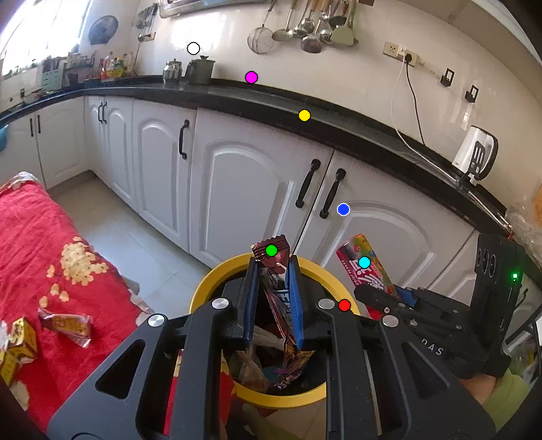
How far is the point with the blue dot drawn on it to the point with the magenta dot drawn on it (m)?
0.903m
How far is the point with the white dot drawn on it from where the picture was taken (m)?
0.965m
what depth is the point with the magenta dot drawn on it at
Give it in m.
0.933m
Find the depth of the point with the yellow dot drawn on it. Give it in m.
0.385m
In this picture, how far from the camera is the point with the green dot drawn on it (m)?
0.120m
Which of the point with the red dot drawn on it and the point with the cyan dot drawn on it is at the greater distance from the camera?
The point with the cyan dot drawn on it
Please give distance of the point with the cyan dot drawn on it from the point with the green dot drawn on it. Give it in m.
0.110m
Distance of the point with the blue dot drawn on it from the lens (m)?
0.457m
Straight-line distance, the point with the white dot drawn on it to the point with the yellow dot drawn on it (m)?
1.204m
